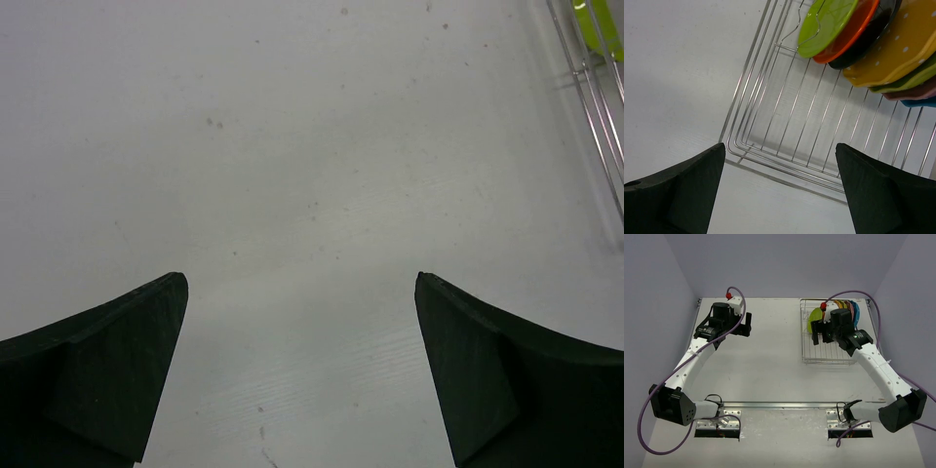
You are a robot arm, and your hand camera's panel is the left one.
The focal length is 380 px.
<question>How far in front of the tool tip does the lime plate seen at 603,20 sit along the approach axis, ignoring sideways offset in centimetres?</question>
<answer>The remaining forward travel before the fingers are even with the lime plate seen at 603,20 is 32.4 cm.</answer>
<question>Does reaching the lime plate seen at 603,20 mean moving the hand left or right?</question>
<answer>In this image, the lime plate seen at 603,20 sits on the gripper's right.</answer>
